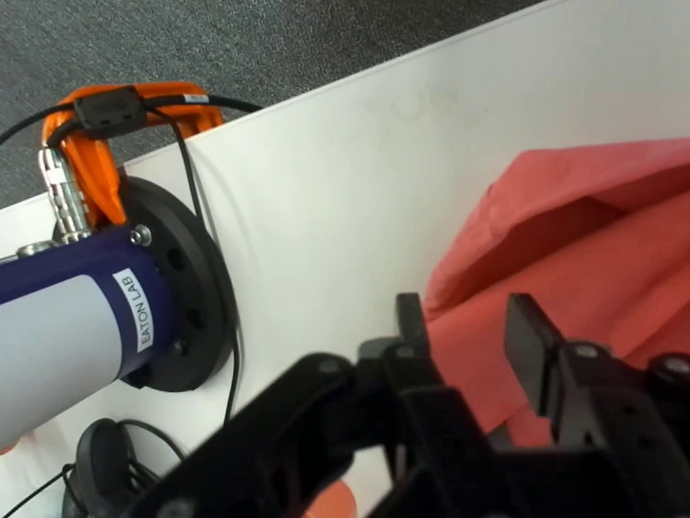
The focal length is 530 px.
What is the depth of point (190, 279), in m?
0.338
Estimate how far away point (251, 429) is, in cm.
9.8
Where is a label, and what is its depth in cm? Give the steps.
Pixel: (136, 309)
Edge pixels: (124, 269), (149, 347)
Apparent size = √((149 − 124)² + (347 − 269)²) = 82 px
Real size ≈ 5.3 cm
Distance = focal length × real size ÷ apparent size = 530 × 5.3 ÷ 82 = 34.3 cm
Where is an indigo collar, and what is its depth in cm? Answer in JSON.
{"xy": [116, 252], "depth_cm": 33.5}
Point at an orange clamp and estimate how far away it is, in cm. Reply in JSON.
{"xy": [93, 170], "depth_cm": 33.9}
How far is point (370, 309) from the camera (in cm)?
30.4
